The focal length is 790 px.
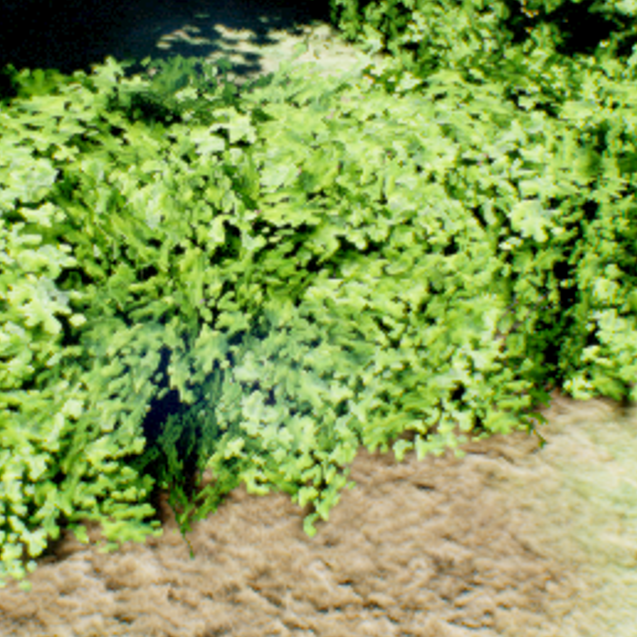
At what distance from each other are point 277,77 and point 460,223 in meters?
1.28

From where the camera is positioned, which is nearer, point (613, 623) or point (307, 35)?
point (613, 623)

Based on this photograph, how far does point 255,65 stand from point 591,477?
7.56m

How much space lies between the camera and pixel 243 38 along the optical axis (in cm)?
1184

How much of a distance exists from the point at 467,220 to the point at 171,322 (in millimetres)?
1677

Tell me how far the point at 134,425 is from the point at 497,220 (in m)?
2.17

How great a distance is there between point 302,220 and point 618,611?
287 centimetres

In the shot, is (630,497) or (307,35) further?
(307,35)

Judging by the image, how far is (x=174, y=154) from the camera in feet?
13.0

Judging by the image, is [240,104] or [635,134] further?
[635,134]

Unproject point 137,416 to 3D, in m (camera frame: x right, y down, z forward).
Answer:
(-0.85, 0.42, 3.67)

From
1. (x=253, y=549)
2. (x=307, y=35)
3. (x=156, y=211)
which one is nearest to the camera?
(x=156, y=211)

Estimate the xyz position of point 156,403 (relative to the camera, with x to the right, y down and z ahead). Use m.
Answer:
(-1.10, 0.53, 5.27)

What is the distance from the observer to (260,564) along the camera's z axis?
450cm

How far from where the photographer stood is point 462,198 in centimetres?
396

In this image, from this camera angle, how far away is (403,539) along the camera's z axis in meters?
4.83

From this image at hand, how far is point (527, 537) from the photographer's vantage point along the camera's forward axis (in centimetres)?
503

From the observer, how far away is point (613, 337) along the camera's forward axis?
5493mm

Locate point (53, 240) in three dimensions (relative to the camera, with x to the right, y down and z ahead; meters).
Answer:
(-1.10, -0.33, 3.14)

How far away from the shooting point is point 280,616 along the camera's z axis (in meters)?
4.29

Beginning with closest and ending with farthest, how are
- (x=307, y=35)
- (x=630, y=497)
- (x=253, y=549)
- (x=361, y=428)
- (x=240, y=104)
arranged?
1. (x=240, y=104)
2. (x=253, y=549)
3. (x=361, y=428)
4. (x=630, y=497)
5. (x=307, y=35)

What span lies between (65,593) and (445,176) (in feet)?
9.41

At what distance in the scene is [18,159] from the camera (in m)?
3.21
